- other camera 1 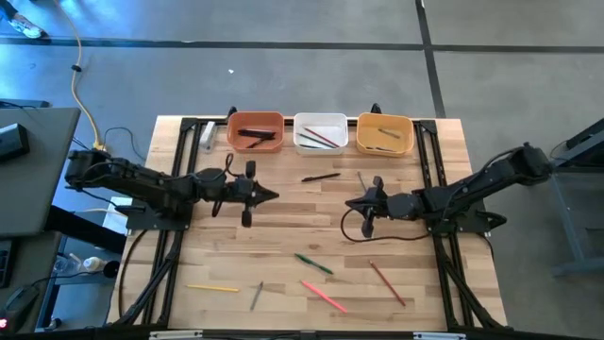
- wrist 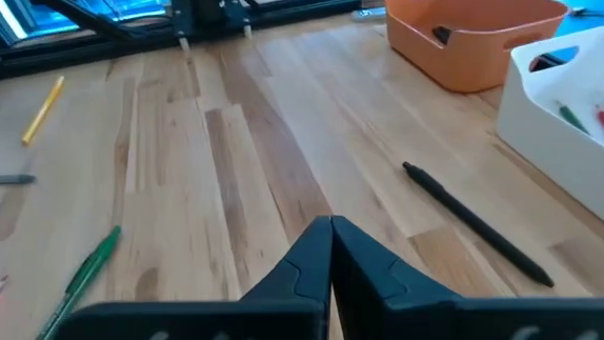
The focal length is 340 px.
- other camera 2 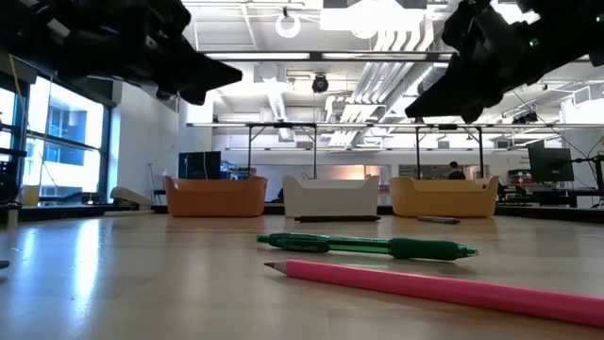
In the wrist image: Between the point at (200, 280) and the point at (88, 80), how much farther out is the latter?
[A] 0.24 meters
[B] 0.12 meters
[A]
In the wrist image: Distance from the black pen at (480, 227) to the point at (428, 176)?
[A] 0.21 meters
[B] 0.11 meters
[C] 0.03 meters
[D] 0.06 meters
[D]
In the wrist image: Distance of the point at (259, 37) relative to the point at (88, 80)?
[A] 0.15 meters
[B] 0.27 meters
[B]
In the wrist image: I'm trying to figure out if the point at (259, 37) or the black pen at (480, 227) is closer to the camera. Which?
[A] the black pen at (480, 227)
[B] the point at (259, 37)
[A]
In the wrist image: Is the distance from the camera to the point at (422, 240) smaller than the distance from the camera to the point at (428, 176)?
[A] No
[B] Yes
[B]
